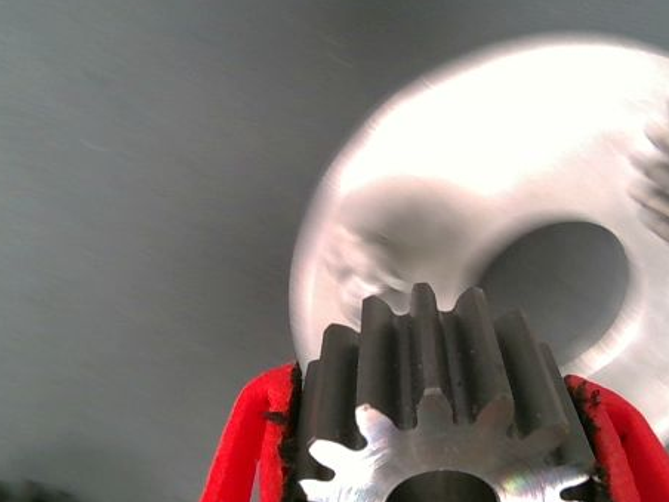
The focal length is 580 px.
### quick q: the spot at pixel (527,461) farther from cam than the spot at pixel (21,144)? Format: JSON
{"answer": false}

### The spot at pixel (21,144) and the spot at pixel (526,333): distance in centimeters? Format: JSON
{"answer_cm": 11.6}

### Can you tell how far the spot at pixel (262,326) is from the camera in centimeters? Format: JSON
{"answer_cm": 15.8}

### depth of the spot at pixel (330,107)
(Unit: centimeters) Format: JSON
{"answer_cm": 13.7}

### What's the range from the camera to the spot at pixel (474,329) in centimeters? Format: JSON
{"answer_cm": 8.1}

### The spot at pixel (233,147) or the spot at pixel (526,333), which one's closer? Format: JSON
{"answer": "spot at pixel (526,333)"}

